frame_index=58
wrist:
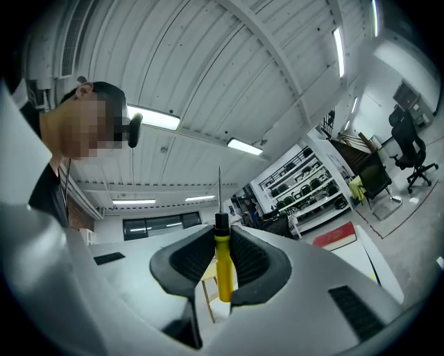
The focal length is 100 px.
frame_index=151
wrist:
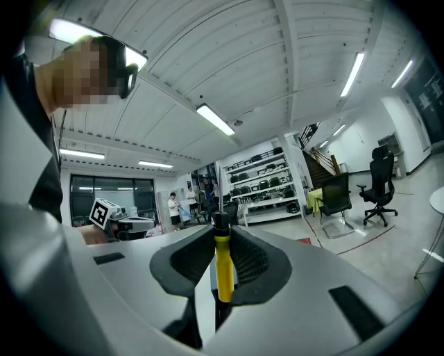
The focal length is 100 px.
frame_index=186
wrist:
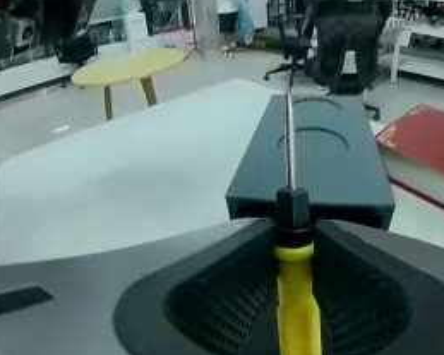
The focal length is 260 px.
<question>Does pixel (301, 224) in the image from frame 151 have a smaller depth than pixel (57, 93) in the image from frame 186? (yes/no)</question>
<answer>yes</answer>
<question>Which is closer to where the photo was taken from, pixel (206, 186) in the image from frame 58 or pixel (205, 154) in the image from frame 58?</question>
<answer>pixel (205, 154) in the image from frame 58</answer>
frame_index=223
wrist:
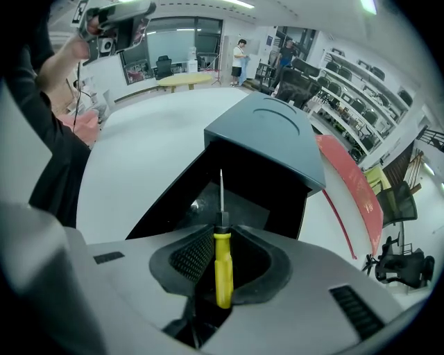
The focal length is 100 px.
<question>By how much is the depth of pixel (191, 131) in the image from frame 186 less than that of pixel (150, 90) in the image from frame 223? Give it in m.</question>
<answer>2.24 metres</answer>
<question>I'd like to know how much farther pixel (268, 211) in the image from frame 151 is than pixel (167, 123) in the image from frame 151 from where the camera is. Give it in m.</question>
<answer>1.23 metres</answer>
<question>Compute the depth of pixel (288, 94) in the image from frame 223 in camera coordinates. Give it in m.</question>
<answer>1.04 metres</answer>
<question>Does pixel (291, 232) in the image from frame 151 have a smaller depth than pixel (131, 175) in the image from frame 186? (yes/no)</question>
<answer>no</answer>
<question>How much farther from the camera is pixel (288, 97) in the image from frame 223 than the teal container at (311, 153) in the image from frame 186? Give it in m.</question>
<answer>0.82 metres</answer>
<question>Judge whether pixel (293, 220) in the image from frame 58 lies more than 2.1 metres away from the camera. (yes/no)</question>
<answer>yes</answer>
